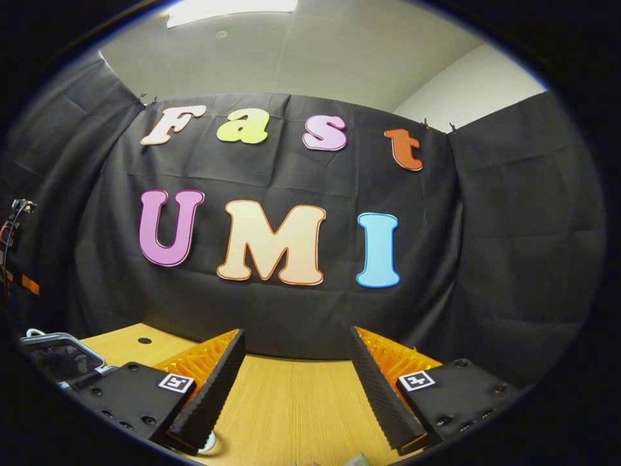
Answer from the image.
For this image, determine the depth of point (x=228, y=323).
Approximately 61.8 cm.
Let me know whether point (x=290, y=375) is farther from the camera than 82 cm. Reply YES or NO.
NO.
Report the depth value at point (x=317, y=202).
Approximately 75.8 cm.
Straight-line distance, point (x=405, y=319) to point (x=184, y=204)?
Approximately 100.4 cm.
